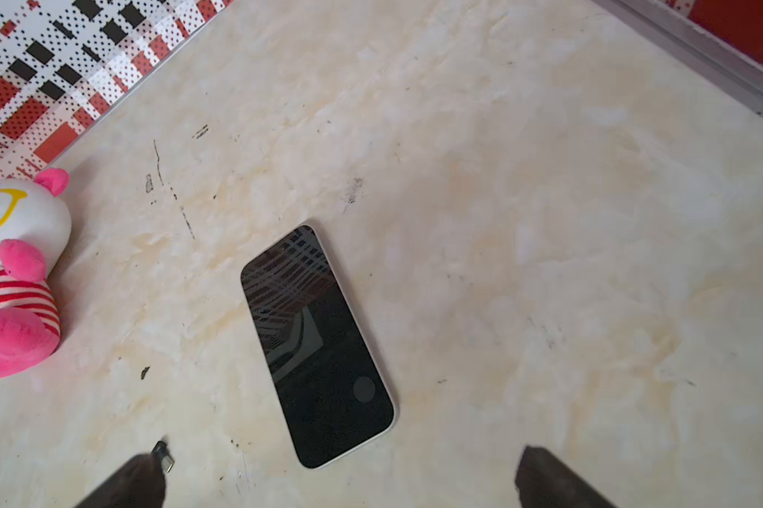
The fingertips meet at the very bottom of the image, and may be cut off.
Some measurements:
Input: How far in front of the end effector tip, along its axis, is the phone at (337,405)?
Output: 0.114 metres along the approach axis.
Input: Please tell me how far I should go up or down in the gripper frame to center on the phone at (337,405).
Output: Shift 0.089 metres down.
